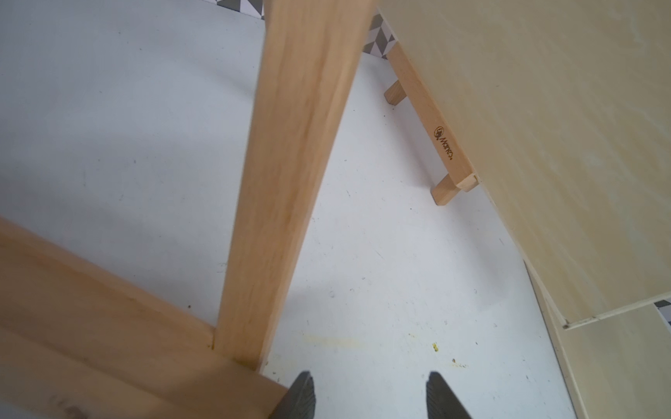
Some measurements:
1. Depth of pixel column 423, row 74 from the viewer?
Somewhere near 29.9 cm.
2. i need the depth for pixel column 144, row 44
It's roughly 23.2 cm from the lens.
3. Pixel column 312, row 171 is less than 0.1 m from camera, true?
Yes.
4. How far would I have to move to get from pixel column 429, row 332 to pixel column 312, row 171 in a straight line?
Roughly 17.3 cm.
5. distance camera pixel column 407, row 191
The depth is 27.6 cm.
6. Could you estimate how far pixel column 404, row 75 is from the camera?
Pixel column 404, row 75 sits about 32.3 cm away.
